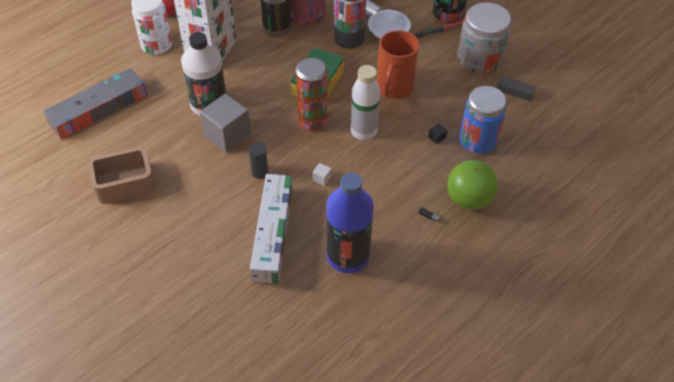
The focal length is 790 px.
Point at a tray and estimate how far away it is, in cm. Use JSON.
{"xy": [121, 175], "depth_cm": 133.0}
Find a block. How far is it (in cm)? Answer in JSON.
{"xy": [226, 122], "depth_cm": 132.2}
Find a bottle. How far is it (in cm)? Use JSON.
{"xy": [365, 103], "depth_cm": 131.5}
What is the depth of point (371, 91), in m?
1.30
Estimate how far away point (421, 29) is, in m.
1.57
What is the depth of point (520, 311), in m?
1.19
